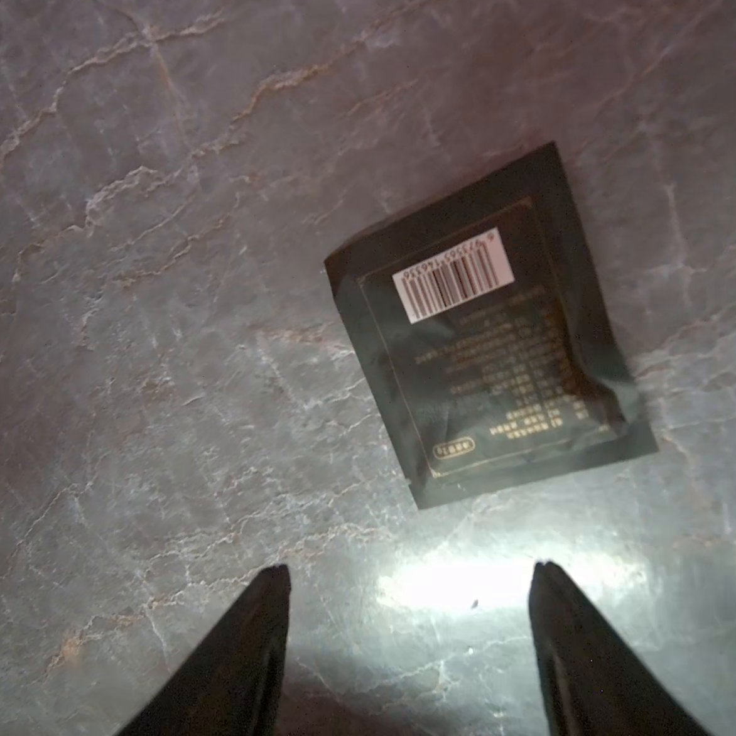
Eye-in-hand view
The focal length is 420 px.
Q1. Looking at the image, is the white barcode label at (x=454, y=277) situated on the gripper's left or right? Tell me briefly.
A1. The lateral correction needed for the white barcode label at (x=454, y=277) is to the right.

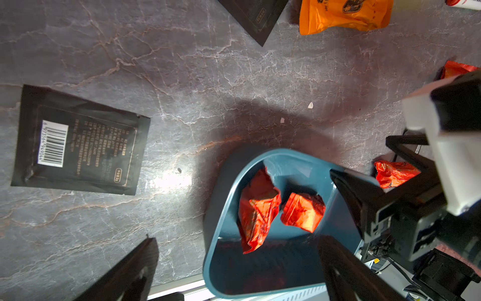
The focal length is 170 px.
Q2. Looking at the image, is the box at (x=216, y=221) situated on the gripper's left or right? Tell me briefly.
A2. The lateral correction needed for the box at (x=216, y=221) is to the left.

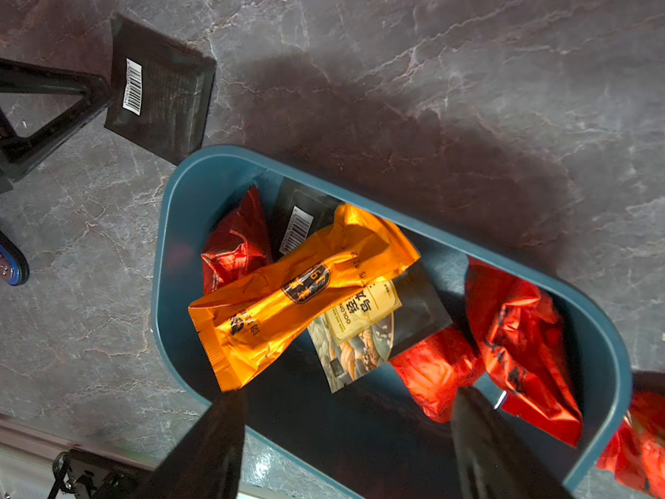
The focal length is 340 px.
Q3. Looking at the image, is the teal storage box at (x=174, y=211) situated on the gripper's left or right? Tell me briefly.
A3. The lateral correction needed for the teal storage box at (x=174, y=211) is to the left.

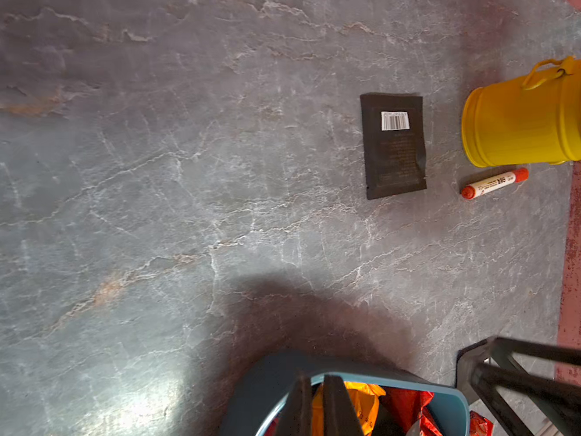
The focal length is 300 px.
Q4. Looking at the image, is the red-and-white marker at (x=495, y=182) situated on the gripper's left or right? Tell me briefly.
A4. The lateral correction needed for the red-and-white marker at (x=495, y=182) is to the right.

